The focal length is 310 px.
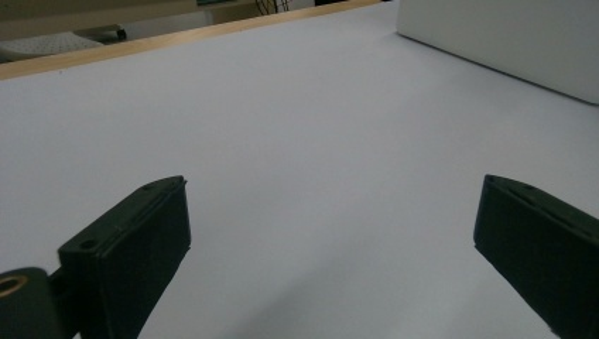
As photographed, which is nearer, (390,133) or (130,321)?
(130,321)

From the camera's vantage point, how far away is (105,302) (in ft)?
0.190

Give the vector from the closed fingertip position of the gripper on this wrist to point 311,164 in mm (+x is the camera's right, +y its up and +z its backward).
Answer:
(-1, 10, -107)

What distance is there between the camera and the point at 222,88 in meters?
0.293

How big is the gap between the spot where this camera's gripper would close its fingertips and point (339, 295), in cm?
6.7

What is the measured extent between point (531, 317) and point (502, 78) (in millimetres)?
297

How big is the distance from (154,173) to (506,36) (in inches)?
15.04

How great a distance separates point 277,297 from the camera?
0.147 metres

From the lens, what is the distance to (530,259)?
0.242ft

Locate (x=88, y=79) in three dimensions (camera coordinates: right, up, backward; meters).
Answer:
(-0.200, 0.084, -0.288)

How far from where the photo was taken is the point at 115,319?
2.37 inches

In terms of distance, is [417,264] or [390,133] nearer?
[417,264]

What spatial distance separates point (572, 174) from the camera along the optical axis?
230mm

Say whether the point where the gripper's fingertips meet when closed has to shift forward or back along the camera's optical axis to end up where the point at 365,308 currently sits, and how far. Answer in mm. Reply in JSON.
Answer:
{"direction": "forward", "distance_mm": 33}

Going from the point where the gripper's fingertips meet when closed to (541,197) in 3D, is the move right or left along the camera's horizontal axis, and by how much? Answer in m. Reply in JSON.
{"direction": "right", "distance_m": 0.050}

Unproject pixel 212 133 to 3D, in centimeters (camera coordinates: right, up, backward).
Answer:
(-6.7, 2.7, -23.9)

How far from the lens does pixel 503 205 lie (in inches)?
3.18

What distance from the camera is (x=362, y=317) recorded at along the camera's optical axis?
0.142m

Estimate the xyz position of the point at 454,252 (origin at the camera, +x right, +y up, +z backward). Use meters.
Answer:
(0.088, -0.047, -0.172)

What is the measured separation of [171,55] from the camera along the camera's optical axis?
0.341m

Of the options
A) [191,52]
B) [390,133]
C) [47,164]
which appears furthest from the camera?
[191,52]

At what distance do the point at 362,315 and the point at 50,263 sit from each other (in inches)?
6.09

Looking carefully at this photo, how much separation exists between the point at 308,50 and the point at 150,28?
1.973 meters

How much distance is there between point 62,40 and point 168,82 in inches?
65.85

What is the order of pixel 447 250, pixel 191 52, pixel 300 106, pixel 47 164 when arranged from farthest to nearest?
pixel 191 52, pixel 300 106, pixel 47 164, pixel 447 250

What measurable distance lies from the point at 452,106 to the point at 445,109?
10 millimetres
